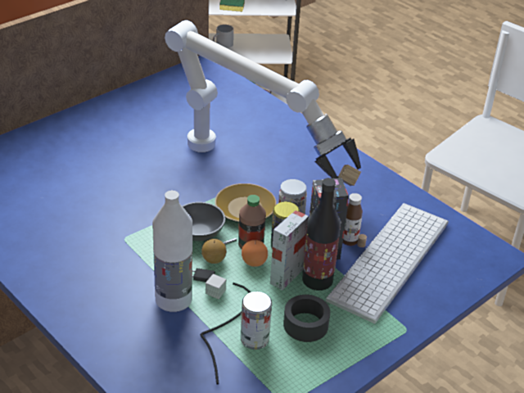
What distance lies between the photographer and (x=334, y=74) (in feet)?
15.022

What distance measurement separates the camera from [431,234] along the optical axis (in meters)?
2.369

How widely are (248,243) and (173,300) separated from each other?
0.820ft

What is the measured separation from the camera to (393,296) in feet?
7.195

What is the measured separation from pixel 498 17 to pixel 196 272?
11.388ft

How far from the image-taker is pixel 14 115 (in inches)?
104.49

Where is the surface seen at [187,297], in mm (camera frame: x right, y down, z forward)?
(-173, 233, 2130)

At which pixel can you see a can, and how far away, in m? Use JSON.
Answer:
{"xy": [255, 320], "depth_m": 1.994}

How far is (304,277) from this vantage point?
221.3 cm

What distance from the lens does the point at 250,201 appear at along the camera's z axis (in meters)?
2.234

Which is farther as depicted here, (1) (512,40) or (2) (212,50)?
(1) (512,40)

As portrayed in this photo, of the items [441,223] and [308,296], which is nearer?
[308,296]

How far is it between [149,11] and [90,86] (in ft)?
0.950

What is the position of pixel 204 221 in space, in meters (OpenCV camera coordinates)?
(-0.149, 0.065, 2.383)

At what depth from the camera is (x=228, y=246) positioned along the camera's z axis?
232.3cm

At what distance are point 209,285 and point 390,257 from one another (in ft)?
1.532

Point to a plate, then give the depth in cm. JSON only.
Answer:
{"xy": [237, 198], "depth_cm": 246.8}

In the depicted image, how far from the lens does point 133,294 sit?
7.143 feet

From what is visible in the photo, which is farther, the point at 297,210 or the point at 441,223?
the point at 441,223
